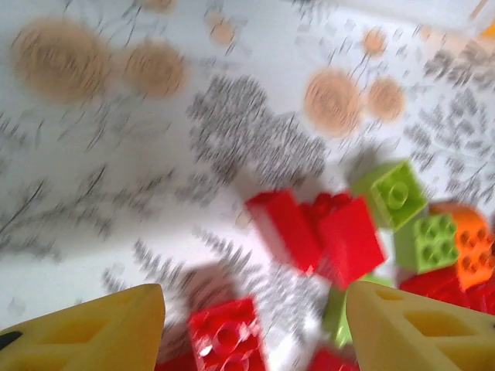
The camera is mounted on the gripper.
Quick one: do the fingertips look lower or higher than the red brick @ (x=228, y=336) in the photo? higher
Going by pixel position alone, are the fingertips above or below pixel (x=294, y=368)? above
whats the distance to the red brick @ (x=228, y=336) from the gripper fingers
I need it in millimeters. 62 millimeters
